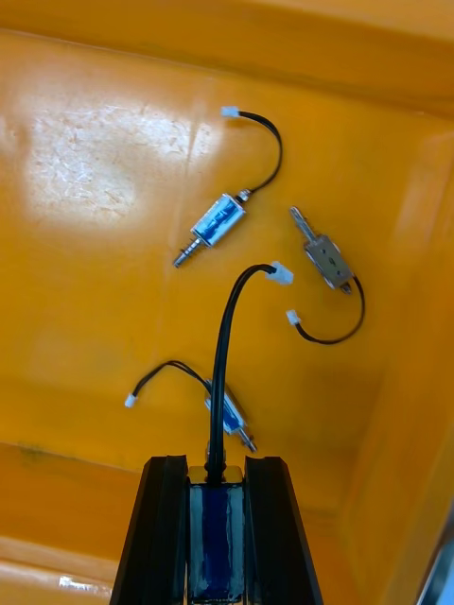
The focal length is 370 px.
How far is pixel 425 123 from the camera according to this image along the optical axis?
208 millimetres

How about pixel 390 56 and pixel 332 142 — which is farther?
pixel 332 142

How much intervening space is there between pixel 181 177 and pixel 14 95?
109 millimetres

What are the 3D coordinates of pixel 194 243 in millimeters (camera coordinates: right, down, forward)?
(-14, -29, 220)

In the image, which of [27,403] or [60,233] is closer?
[60,233]

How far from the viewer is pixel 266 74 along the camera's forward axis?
0.668ft

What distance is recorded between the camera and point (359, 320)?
0.232m

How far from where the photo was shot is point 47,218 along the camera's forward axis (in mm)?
231

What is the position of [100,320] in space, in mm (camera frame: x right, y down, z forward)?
(-77, 18, 243)

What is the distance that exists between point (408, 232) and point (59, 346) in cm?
23.4

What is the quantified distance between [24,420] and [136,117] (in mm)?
218

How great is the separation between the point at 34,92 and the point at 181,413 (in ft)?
0.724

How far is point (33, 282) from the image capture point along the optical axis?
0.241 meters

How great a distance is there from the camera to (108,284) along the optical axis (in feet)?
0.780

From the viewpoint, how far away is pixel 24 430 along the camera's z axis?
264mm

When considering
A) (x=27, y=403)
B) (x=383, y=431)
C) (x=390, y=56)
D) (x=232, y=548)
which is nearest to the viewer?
(x=232, y=548)

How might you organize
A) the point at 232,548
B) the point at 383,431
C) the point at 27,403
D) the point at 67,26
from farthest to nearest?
the point at 27,403 > the point at 383,431 > the point at 67,26 > the point at 232,548

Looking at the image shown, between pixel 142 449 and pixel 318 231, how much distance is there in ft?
0.625

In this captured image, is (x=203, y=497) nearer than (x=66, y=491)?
Yes

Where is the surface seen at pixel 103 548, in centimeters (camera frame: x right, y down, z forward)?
(-6.5, 14.6, 21.0)

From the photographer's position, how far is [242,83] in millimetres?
210

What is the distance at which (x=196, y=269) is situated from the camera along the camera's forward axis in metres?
0.233

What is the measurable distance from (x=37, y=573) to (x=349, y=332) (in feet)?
0.746
